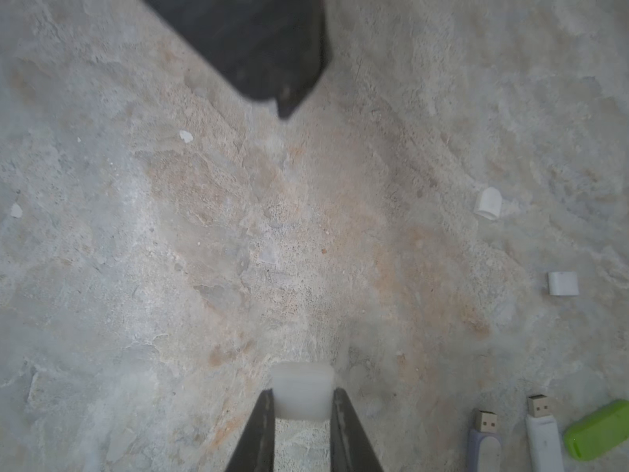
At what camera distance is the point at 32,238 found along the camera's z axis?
0.155 metres

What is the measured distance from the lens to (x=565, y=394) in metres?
0.197

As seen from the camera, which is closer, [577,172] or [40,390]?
[40,390]

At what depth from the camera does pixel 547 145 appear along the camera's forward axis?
22.4 centimetres

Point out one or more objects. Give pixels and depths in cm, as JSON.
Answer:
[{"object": "lilac drive", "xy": [484, 436], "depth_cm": 18.0}, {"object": "white usb drive cover", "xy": [302, 382], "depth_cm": 8.3}, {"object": "green drive", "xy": [602, 428], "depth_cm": 19.0}, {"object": "marble tabletop", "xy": [138, 266], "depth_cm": 16.3}]

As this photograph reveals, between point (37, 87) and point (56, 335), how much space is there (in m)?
0.150

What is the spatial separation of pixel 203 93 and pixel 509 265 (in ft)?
0.823

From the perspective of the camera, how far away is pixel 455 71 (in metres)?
0.221

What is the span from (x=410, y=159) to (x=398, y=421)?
0.564 ft

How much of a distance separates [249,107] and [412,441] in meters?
0.241

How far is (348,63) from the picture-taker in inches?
8.18

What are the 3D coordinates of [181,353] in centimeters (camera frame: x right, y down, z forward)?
(-8.4, 6.9, 16.0)

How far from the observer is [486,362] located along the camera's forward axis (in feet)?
0.627

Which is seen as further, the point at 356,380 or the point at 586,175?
the point at 586,175

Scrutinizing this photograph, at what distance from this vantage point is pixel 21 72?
0.168 metres

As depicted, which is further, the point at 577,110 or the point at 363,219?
the point at 577,110

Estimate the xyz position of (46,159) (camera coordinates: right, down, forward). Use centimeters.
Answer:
(-17.2, -4.6, 16.3)

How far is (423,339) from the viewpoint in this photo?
186 millimetres
